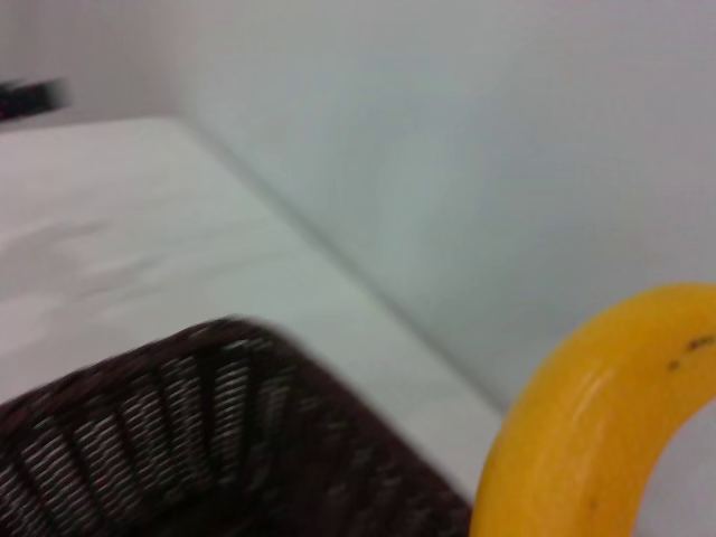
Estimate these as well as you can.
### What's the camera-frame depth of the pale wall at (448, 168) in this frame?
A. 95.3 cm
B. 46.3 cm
B

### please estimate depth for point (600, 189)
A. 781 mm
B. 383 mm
B

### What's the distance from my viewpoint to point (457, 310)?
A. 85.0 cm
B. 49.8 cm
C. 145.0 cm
B

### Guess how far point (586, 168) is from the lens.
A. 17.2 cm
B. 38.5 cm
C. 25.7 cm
B

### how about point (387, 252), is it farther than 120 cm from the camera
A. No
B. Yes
A

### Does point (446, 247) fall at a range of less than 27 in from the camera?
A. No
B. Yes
B

